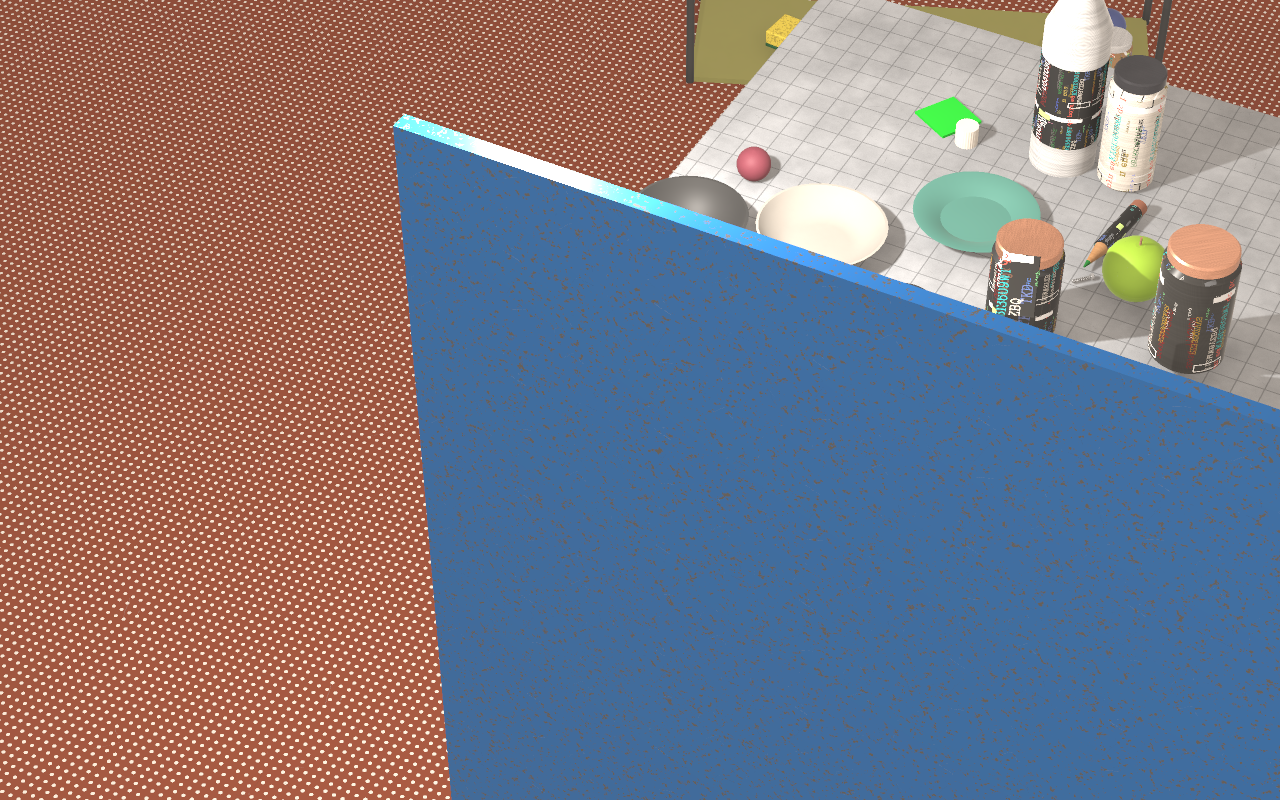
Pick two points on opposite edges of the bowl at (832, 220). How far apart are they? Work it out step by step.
Real size ≈ 14.0 cm
Edges: (769, 199), (885, 238)
Apparent size = √((885 - 769)² + (238 - 199)²) = 122 px
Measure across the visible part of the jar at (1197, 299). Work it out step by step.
Real size ≈ 7.8 cm
Edges: (1157, 291), (1233, 306)
Apparent size = √((1233 - 1157)² + (306 - 291)²) = 77 px
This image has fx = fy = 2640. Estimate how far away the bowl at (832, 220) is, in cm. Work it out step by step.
Depth = focal length · real size / apparent size = 2640 · 14.0 / 122 = 303.0 cm
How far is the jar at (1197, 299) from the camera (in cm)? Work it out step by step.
Depth = focal length · real size / apparent size = 2640 · 7.8 / 77 = 267.4 cm
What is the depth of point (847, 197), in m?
2.978
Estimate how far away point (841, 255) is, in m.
2.933
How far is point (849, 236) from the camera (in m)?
2.956
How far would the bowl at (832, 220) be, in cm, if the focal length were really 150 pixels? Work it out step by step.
Depth = focal length · real size / apparent size = 150 · 14.0 / 122 = 17.2 cm
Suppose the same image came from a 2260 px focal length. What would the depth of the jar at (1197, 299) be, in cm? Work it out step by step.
Depth = focal length · real size / apparent size = 2260 · 7.8 / 77 = 228.9 cm
